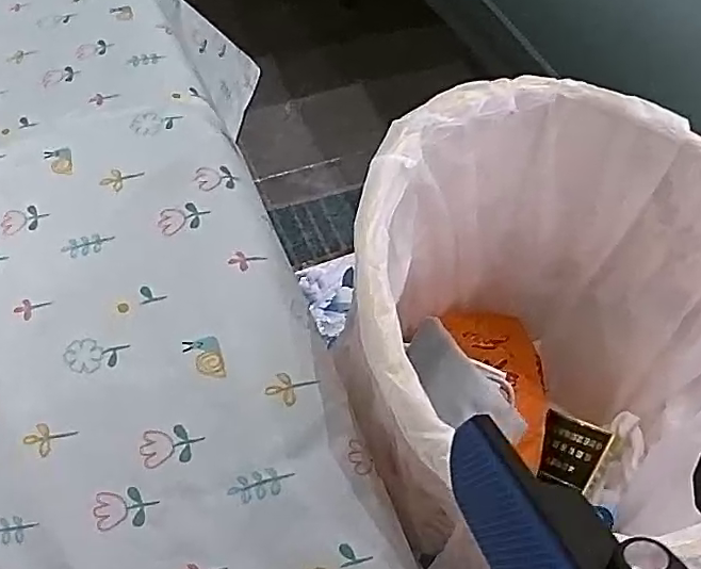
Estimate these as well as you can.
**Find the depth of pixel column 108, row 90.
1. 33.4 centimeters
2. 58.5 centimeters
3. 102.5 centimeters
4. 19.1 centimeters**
1.

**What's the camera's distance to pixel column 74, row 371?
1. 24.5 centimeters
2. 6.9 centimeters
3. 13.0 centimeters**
1.

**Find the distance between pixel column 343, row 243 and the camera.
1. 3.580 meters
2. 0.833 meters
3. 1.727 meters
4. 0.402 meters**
2.

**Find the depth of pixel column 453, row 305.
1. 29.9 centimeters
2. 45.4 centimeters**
2.

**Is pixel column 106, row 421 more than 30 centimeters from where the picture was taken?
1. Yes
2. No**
2.

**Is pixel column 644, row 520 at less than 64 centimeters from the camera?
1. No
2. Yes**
2.

